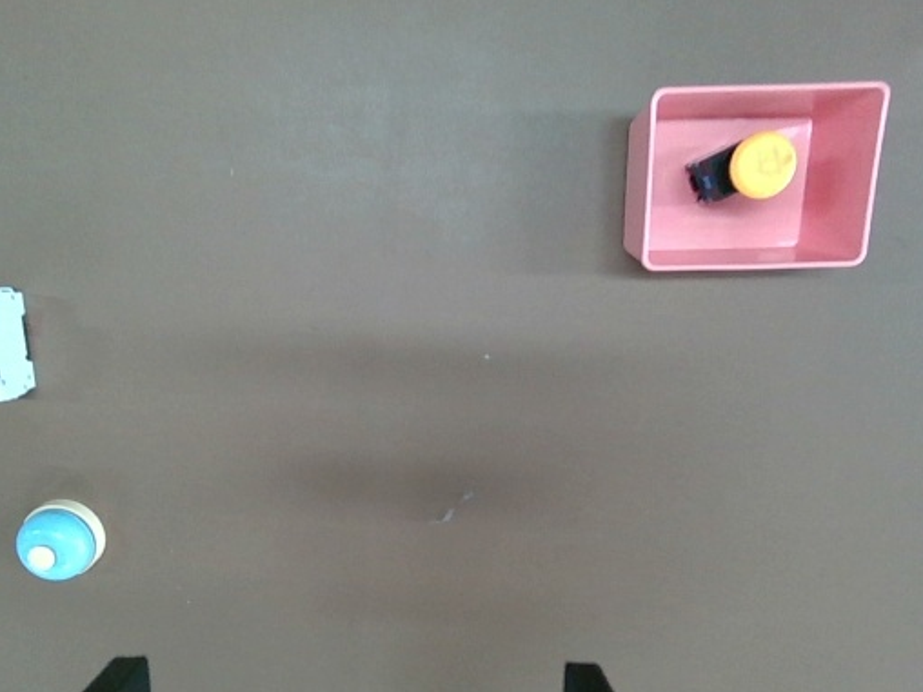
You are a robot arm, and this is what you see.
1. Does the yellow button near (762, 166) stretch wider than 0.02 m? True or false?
True
